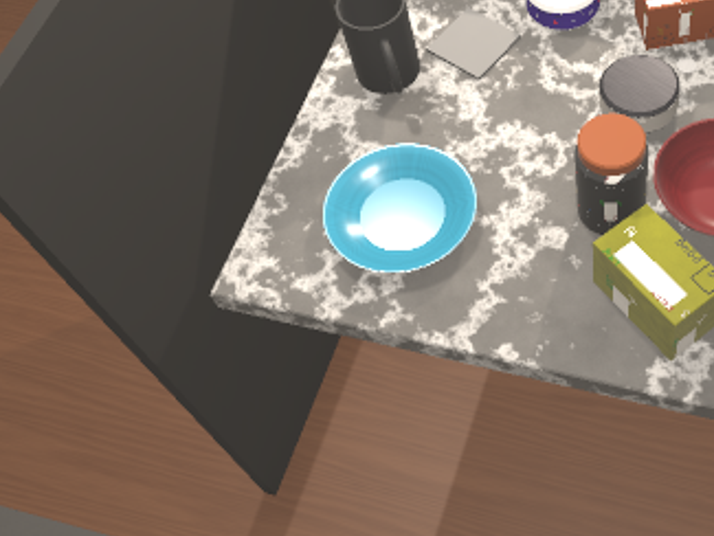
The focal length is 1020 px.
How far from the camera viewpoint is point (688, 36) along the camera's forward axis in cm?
107.6

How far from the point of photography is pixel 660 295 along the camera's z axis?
86.0 centimetres

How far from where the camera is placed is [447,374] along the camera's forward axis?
175.5 centimetres

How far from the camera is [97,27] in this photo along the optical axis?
1054 millimetres

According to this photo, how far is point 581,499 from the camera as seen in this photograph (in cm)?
159.3

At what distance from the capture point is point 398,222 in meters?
1.04

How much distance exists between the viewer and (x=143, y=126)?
1.16 meters

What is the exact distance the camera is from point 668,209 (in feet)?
3.09

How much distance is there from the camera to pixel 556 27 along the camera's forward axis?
3.687 ft
